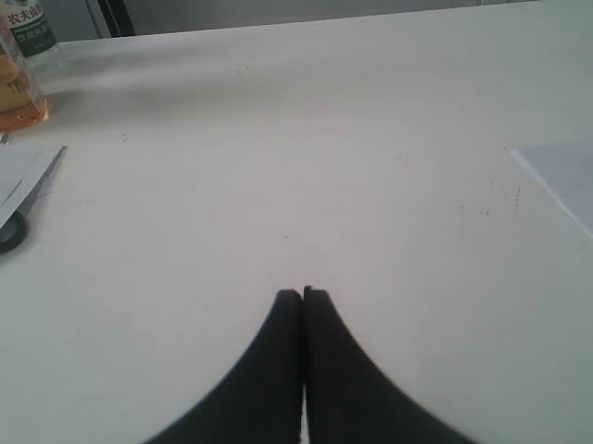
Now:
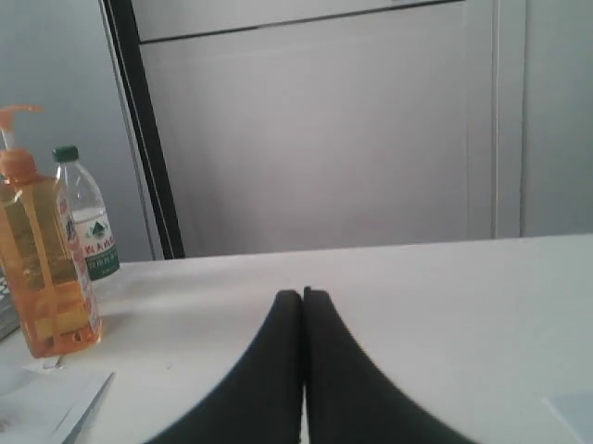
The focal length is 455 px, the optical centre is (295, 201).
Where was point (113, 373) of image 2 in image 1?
[65, 146]
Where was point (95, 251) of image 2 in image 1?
[21, 20]
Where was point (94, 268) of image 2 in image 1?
[24, 42]
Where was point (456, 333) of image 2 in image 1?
[430, 96]
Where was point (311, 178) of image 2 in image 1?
out of view
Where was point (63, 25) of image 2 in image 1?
out of view
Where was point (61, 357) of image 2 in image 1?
[6, 134]
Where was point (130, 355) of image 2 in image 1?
[81, 130]
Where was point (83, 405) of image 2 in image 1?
[36, 176]
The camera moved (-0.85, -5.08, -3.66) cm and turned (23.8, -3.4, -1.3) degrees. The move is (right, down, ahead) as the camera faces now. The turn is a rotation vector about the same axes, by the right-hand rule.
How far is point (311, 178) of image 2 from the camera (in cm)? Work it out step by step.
In image 1: out of view, so can't triangulate
Depth by eye ≈ 111.7 cm
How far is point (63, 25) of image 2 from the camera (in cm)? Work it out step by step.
In image 1: out of view, so can't triangulate
Depth by eye ≈ 100.3 cm
